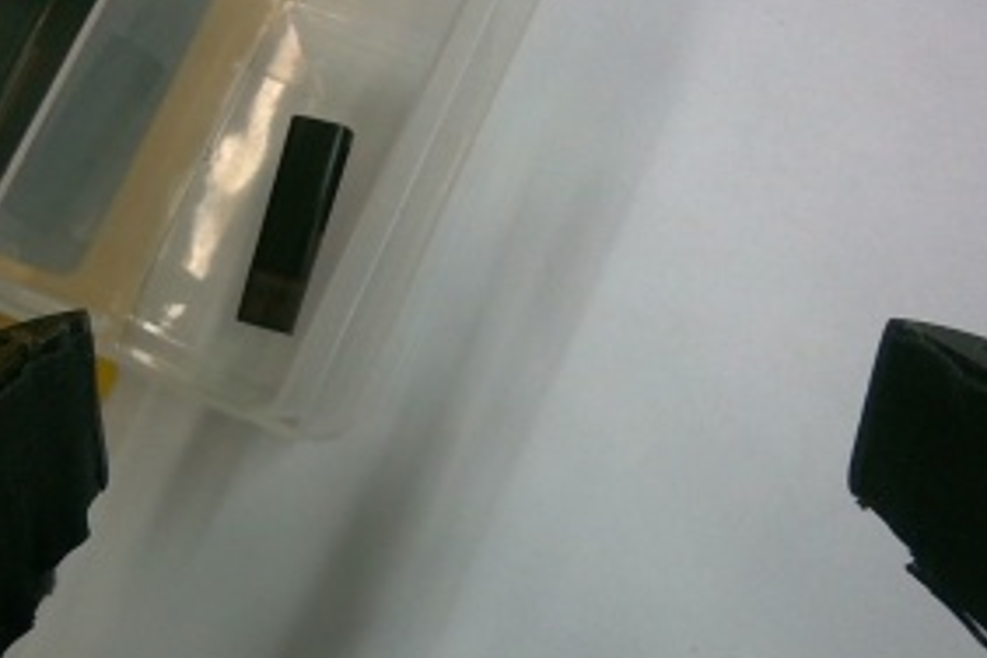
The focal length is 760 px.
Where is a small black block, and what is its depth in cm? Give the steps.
Pixel: (299, 218)
Endpoints: (266, 325), (324, 120)
Apparent size = √((324 - 266)² + (325 - 120)²) = 213 px
True size ≈ 6.0 cm
Depth = focal length · true size / apparent size = 760 · 6.0 / 213 = 21.4 cm
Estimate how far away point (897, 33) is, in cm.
24.2
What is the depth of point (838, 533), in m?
0.221
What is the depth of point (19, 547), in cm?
7.3
